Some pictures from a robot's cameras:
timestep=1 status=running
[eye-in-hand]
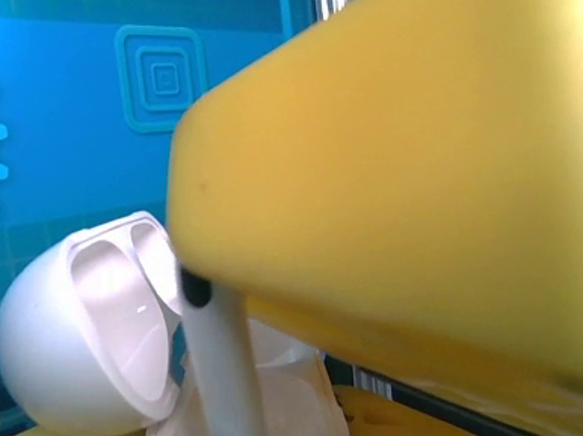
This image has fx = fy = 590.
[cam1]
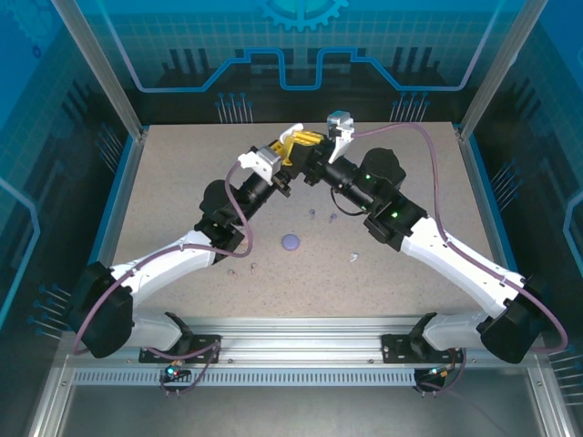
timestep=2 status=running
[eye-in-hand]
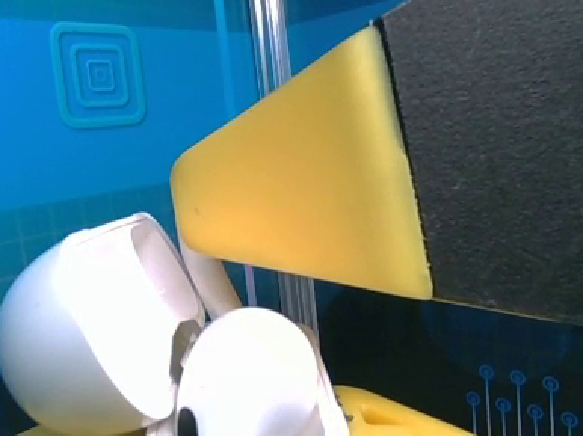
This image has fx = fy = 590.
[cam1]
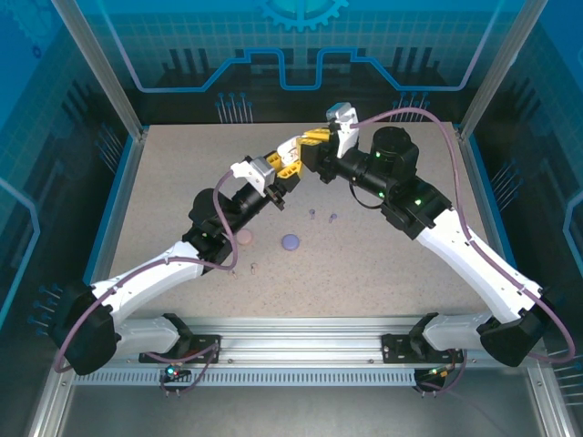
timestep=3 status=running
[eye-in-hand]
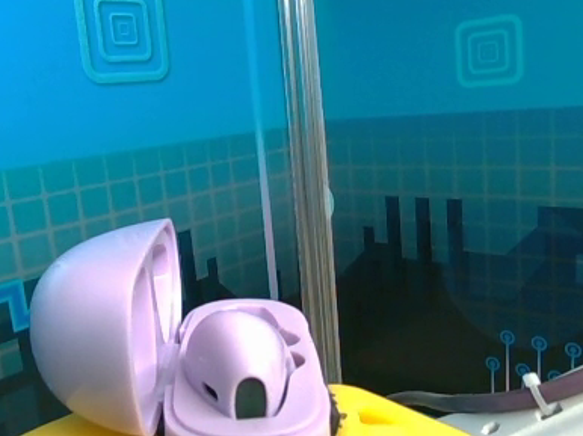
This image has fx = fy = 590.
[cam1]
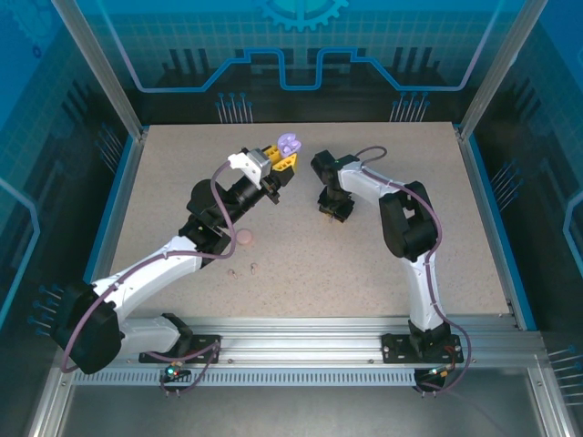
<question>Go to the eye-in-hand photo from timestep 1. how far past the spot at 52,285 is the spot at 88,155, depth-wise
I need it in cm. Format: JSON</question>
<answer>{"result_cm": 51.3}</answer>
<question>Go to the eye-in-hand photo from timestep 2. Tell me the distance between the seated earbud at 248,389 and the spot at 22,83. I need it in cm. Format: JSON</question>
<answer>{"result_cm": 59.7}</answer>
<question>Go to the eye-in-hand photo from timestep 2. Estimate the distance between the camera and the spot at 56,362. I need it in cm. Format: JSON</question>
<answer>{"result_cm": 5.7}</answer>
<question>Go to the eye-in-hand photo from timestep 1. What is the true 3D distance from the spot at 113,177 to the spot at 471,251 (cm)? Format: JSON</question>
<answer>{"result_cm": 59.1}</answer>
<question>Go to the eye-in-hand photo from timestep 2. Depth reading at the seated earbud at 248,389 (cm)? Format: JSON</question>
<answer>{"result_cm": 6.2}</answer>
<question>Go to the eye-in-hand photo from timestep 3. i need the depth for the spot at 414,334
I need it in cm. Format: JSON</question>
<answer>{"result_cm": 82.6}</answer>
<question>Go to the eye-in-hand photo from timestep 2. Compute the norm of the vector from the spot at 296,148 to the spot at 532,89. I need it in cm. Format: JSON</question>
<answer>{"result_cm": 3.0}</answer>
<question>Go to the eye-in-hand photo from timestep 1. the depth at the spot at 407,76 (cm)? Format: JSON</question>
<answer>{"result_cm": 3.9}</answer>
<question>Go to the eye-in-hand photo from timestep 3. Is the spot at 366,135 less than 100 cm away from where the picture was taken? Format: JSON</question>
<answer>{"result": true}</answer>
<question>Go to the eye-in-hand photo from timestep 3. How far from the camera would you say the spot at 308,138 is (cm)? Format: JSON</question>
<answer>{"result_cm": 83.6}</answer>
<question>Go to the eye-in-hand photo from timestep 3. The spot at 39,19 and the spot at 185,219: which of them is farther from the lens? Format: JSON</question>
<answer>{"result": "spot at 185,219"}</answer>
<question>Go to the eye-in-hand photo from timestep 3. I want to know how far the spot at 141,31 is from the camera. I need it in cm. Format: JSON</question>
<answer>{"result_cm": 64.3}</answer>
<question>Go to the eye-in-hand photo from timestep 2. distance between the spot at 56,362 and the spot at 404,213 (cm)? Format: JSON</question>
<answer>{"result_cm": 4.3}</answer>
